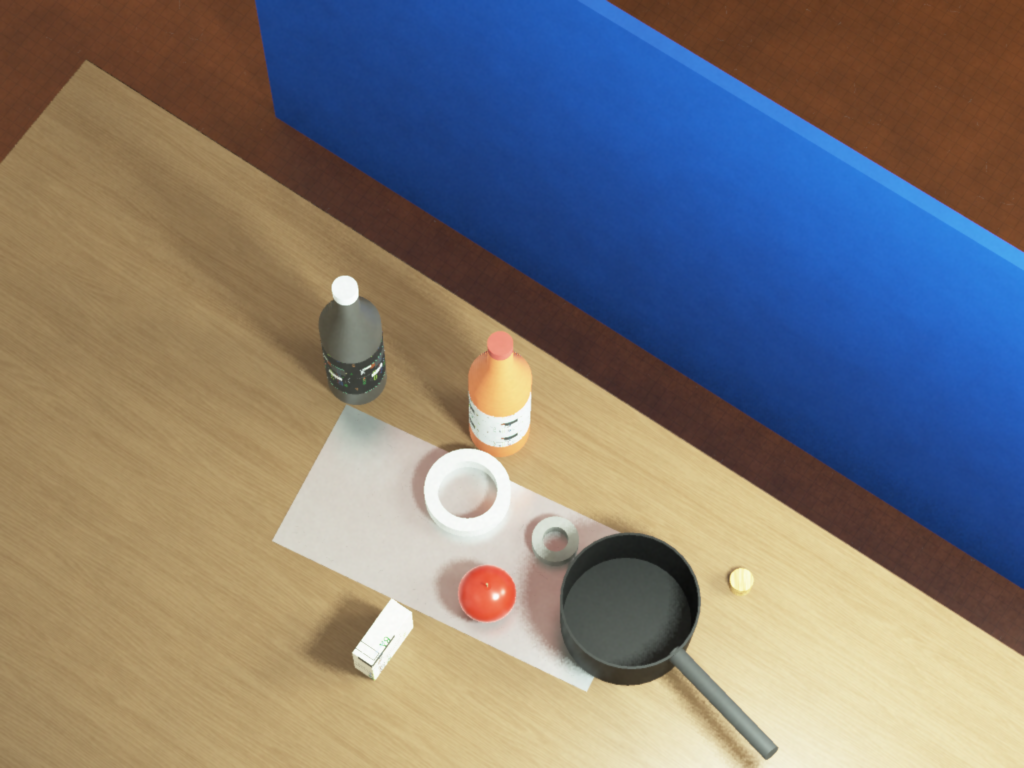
Of the bottle at (352, 345) and pixel (411, 204), the one farther from the camera is pixel (411, 204).
The estimated depth of the box at (382, 639) from the camera is 10.3 feet.
Pixel (670, 564) sits 10.5 feet from the camera.
In the real scene, the box at (382, 639) and pixel (670, 564) are separated by 1.2 feet, point to point.
From the lens, pixel (19, 571) is about 10.6 feet away.
Taking depth into account, pixel (411, 204) and the bottle at (352, 345) are 3.8 feet apart.
The distance from pixel (585, 609) to pixel (572, 360) is 3.3 feet.
